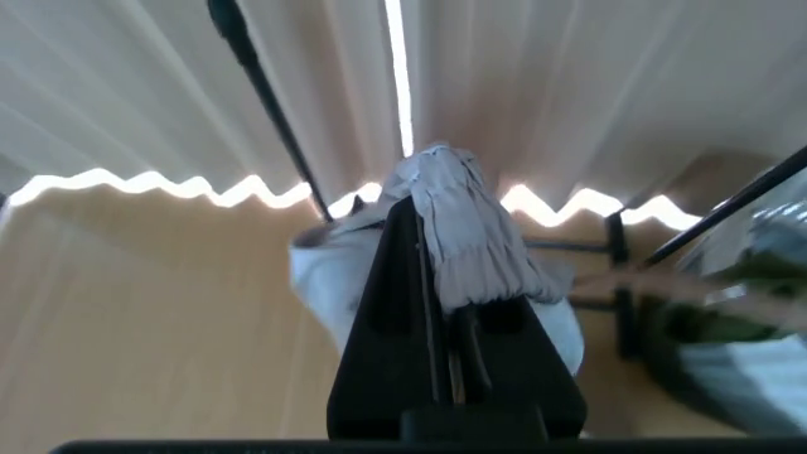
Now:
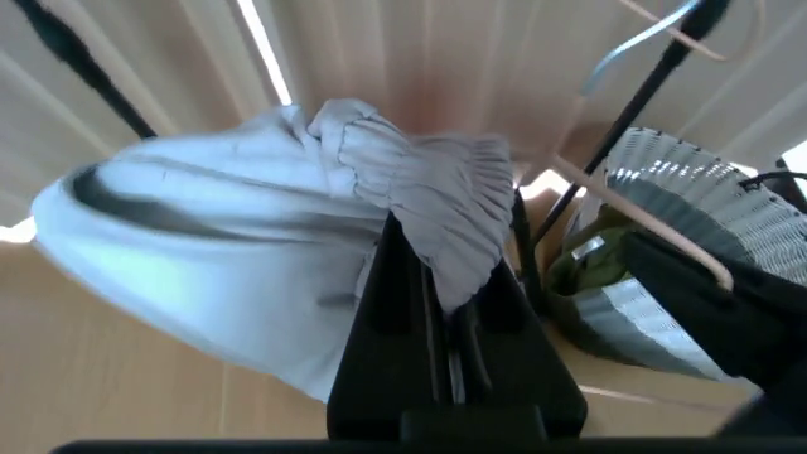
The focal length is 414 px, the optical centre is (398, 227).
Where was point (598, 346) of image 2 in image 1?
[698, 400]
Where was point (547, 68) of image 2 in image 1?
[695, 88]
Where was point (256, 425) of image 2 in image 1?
[319, 411]
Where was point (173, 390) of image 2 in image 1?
[246, 361]
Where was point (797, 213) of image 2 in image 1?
out of view
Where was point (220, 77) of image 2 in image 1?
[342, 64]
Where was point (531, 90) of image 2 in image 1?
[668, 110]
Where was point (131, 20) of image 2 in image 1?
[274, 1]
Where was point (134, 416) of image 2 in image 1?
[208, 379]
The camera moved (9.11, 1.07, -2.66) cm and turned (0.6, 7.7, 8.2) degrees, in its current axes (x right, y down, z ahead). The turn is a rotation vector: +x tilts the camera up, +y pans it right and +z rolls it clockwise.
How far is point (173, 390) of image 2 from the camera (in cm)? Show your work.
Same point in image 1: (246, 361)
Lens distortion: small
Corrected for the turn = (246, 361) rotated by (-0.6, -7.7, -8.2) degrees = (202, 400)
Shift in x = 202 - 173 = 29 px
Pixels from centre = 202 - 398 = -196 px
Depth = (focal length × move right - pixels from centre × move ahead) / shift = (414 × 9.11 - (-196) × (-2.66)) / 29 = (3771.54 - 521.36) / 29 = 3250.18 / 29 = 112.1 cm
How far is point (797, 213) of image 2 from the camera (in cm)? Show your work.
Same point in image 1: out of view, so can't triangulate
Estimated depth ≈ 76.6 cm
